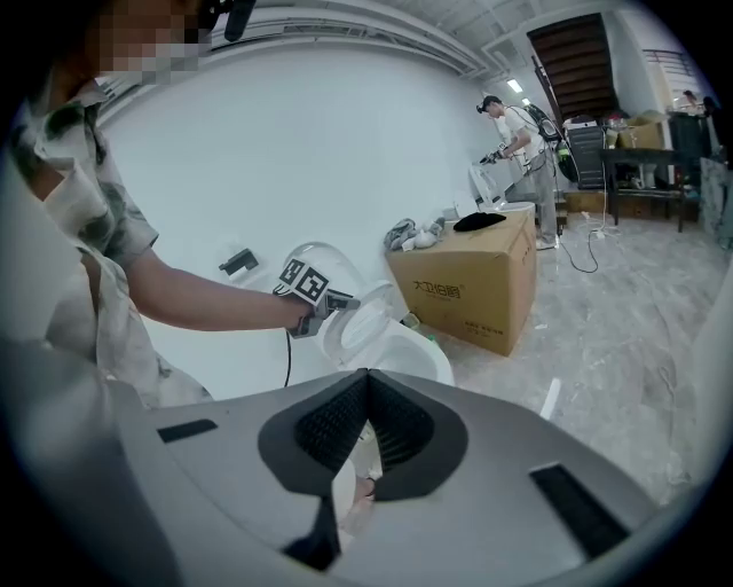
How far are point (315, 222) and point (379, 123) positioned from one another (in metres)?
1.071

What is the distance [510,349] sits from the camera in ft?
2.655

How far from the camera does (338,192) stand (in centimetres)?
106.0

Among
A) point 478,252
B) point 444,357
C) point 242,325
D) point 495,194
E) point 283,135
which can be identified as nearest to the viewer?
point 242,325

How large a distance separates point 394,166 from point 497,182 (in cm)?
247.0

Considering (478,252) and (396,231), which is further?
(396,231)

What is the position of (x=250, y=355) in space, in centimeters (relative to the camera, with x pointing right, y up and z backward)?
(-72.1, -43.8, -88.2)

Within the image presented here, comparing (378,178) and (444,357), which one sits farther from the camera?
(378,178)

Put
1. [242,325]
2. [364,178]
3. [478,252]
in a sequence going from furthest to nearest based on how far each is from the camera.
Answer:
1. [364,178]
2. [478,252]
3. [242,325]

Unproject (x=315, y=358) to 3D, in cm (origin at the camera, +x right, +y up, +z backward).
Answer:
(-36.5, -50.7, -109.4)

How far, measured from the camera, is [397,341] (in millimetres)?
846

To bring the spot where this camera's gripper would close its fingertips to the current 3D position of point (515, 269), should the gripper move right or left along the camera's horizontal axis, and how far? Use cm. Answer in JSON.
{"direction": "right", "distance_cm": 65.0}

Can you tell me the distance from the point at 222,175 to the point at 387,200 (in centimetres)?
111.5

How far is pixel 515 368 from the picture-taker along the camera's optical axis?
2.436ft

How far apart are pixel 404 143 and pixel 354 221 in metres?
0.946

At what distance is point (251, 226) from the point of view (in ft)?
2.726

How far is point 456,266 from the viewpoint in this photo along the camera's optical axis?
813 mm

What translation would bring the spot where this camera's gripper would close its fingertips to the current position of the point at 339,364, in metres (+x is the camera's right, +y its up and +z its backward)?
(-0.140, -0.345, -0.697)

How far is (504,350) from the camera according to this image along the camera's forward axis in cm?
82.4

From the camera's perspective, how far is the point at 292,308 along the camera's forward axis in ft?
1.143

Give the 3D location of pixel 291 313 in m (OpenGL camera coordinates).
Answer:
(-0.166, -0.064, -0.348)

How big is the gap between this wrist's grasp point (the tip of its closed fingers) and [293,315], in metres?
0.291

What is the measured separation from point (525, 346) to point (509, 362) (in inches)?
6.19

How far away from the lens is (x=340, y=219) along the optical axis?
109.3 centimetres

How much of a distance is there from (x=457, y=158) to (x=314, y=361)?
2.588 meters

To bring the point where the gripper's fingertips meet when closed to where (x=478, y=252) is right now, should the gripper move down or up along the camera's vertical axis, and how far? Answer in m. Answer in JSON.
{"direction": "up", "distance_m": 0.190}

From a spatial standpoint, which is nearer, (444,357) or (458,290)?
(444,357)
